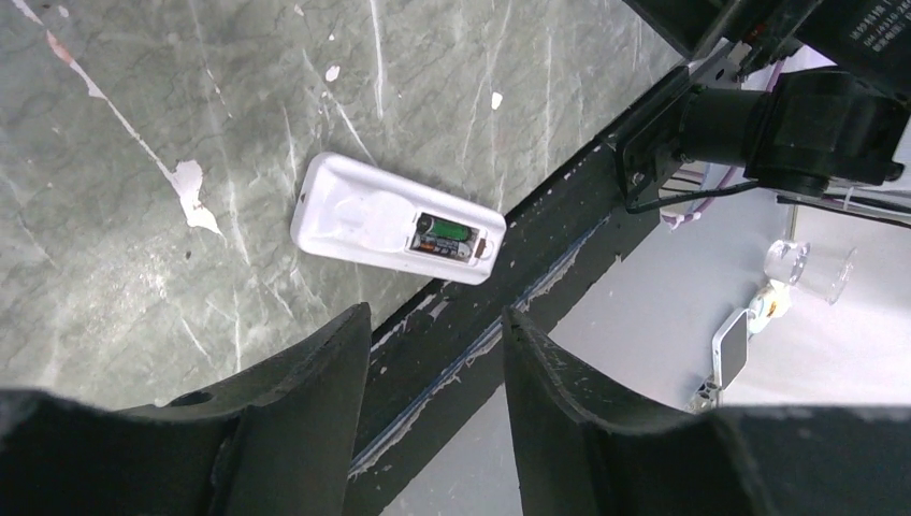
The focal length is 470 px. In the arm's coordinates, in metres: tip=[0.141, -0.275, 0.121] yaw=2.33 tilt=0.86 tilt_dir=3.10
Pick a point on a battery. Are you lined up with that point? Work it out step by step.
Battery: at (434, 226)
Where the gripper would land, going straight down: (311, 246)
Error right in the image ≈ 0.069 m
Error up in the image ≈ -0.001 m
Image right, in the arm's axes = (cos(yaw), sin(yaw)) = (cos(2.33), sin(2.33)) = (-0.688, 0.725)
Image up, in the arm's axes = (-sin(yaw), cos(yaw)) = (-0.725, -0.688)
Move = error right × image right + error up × image up = 0.069 × (-0.688, 0.725) + (-0.001) × (-0.725, -0.688) = (-0.047, 0.051) m
Goal = tip + move = (0.141, -0.275) + (-0.047, 0.051) = (0.094, -0.224) m
Distance to move = √((-0.047)² + 0.051²) = 0.069 m
Lined up (within 0.02 m)? 0.069 ≥ 0.02, so no
